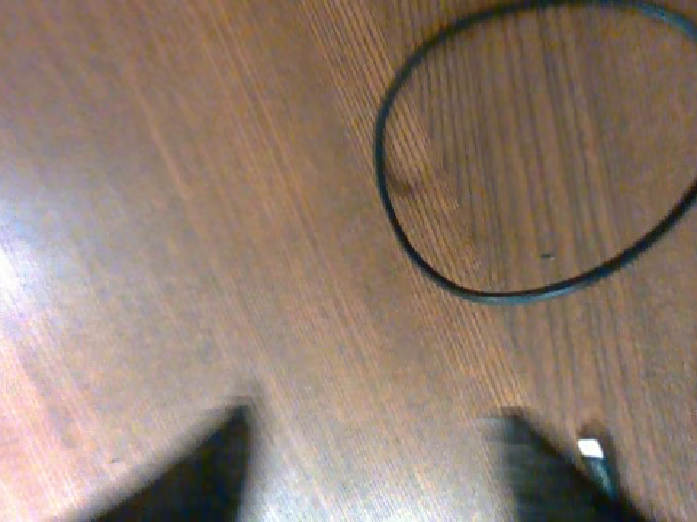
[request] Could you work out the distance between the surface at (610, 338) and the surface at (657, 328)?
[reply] 1.8cm
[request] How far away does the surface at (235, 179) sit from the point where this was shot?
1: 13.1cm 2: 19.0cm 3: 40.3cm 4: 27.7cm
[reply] 2
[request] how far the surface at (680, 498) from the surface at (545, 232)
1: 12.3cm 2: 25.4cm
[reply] 1
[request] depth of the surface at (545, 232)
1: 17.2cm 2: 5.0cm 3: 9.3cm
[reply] 1
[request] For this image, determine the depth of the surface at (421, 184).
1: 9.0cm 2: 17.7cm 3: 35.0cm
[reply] 2
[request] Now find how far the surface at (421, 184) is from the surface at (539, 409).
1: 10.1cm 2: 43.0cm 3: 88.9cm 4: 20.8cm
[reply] 1
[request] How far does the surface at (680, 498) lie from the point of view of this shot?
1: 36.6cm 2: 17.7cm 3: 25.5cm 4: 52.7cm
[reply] 2
